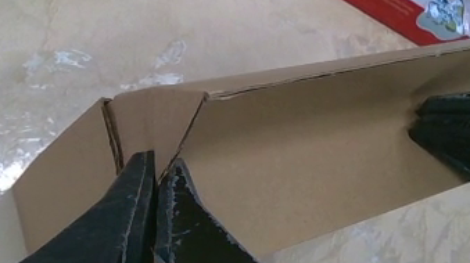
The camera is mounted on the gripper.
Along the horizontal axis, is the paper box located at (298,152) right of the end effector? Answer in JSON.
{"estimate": true}

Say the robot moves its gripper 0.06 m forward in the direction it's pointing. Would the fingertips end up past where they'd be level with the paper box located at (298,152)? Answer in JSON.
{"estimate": true}

